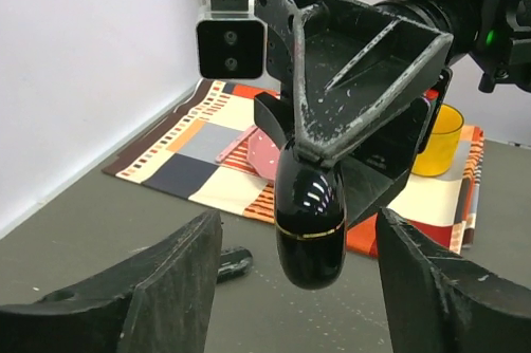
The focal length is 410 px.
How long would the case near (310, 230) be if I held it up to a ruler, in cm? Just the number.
4.1
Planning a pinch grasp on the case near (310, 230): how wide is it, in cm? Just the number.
2.2
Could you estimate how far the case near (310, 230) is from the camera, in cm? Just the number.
12.3
